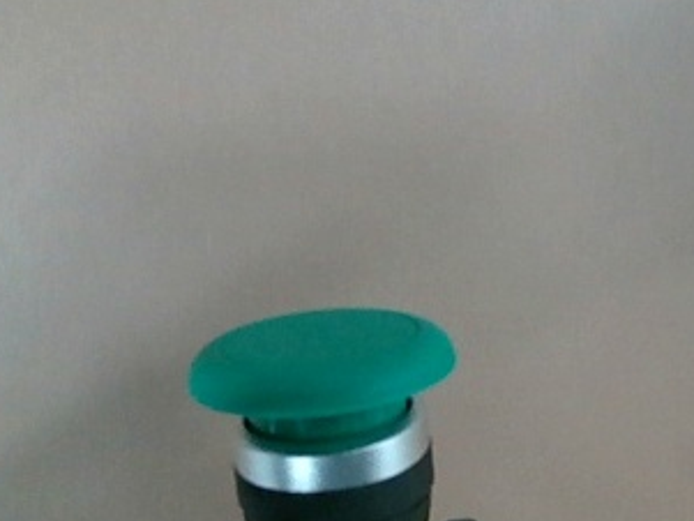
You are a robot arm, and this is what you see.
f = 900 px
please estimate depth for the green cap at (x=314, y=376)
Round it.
5 in
